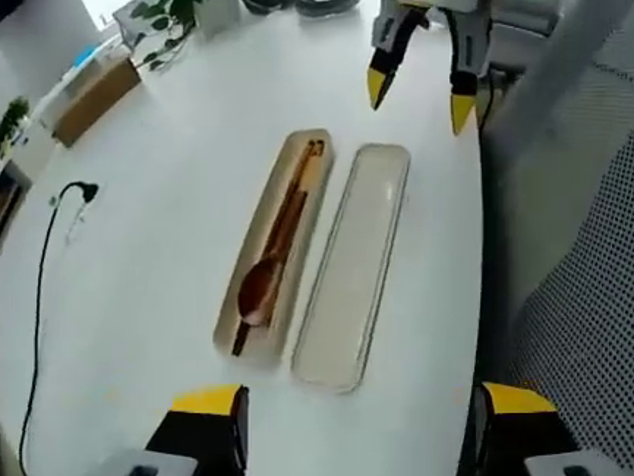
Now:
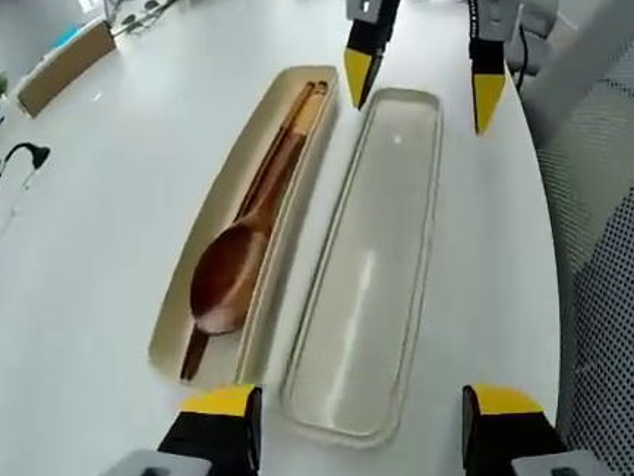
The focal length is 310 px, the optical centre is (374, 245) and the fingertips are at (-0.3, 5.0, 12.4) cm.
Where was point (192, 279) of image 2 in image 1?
[238, 293]
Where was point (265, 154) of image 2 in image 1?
[280, 206]
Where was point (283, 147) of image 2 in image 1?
[292, 200]
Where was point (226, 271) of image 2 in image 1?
[259, 288]
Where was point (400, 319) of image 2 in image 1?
[365, 314]
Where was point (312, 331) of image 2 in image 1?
[311, 323]
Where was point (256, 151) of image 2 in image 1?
[274, 203]
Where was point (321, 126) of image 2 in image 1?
[319, 179]
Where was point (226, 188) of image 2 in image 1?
[257, 229]
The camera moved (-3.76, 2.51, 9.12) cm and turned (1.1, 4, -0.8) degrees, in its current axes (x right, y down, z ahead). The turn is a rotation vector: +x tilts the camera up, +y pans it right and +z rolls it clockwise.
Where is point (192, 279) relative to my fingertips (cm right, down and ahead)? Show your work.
In image 1: (238, 293)
Lens distortion: too large to triangulate
Estimated depth ≈ 13.3 cm
Right of the camera ≈ -9.0 cm
Down from the camera ≈ 1.7 cm
From the fingertips = (right, down, depth) − fingertips = (-9.0, 1.7, 13.3) − (-0.3, 5.0, 12.4) = (-8.7, -3.3, 0.9) cm
Would the fingertips close on that exact spot? no
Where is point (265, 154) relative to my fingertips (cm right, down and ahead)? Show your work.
In image 1: (280, 206)
Lens distortion: too large to triangulate
Estimated depth ≈ 19.0 cm
Right of the camera ≈ -7.2 cm
Down from the camera ≈ -6.0 cm
From the fingertips = (right, down, depth) − fingertips = (-7.2, -6.0, 19.0) − (-0.3, 5.0, 12.4) = (-6.9, -11.0, 6.6) cm
Would the fingertips close on that exact spot? no
